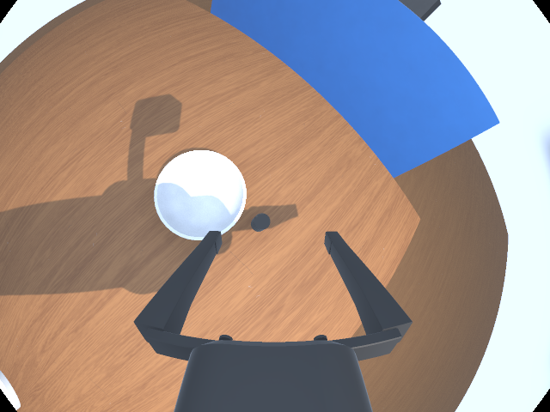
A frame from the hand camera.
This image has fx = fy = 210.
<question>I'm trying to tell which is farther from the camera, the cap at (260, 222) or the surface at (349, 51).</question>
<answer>surface at (349, 51)</answer>
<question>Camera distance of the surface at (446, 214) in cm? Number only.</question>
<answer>156.2</answer>
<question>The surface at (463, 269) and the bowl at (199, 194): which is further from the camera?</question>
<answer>surface at (463, 269)</answer>
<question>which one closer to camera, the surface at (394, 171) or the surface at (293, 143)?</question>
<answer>surface at (293, 143)</answer>
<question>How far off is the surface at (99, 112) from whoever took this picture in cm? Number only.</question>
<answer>18.7</answer>
